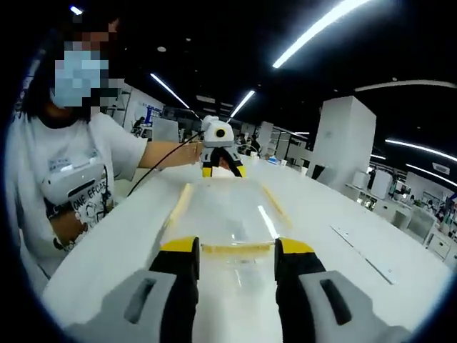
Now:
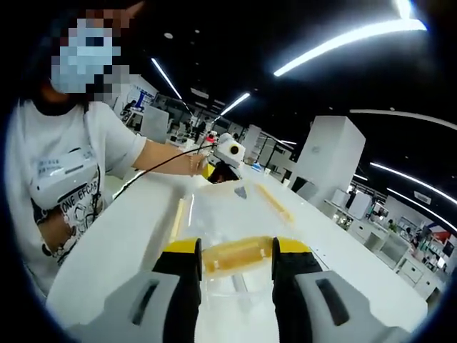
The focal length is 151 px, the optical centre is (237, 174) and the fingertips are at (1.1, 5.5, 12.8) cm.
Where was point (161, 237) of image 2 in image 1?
[163, 232]
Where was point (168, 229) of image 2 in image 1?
[169, 225]
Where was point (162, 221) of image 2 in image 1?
[168, 214]
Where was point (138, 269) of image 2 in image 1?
[145, 263]
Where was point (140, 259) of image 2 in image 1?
[147, 251]
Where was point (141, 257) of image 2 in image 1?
[149, 250]
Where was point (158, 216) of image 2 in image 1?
[164, 210]
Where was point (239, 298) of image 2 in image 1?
[243, 287]
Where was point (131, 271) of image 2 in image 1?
[135, 267]
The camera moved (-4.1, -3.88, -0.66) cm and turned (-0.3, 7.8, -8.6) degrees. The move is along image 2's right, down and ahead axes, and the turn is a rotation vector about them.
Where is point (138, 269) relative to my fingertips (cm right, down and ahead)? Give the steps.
Same point in image 1: (145, 263)
Lens distortion: too large to triangulate
Estimated depth ~ 14.8 cm
Right of the camera ~ -14.1 cm
Down from the camera ~ 13.4 cm
From the fingertips = (right, down, depth) - fingertips = (-14.1, 13.4, 14.8) - (1.1, 5.5, 12.8) = (-15.2, 7.9, 2.0) cm
Between the fingers? no
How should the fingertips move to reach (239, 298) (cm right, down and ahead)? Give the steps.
Same point in image 1: (243, 287)
Lens distortion: too large to triangulate
Estimated depth ~ 17.6 cm
Right of the camera ~ 0.3 cm
Down from the camera ~ 19.2 cm
From the fingertips = (right, down, depth) - fingertips = (0.3, 19.2, 17.6) - (1.1, 5.5, 12.8) = (-0.8, 13.7, 4.8) cm
Between the fingers? no
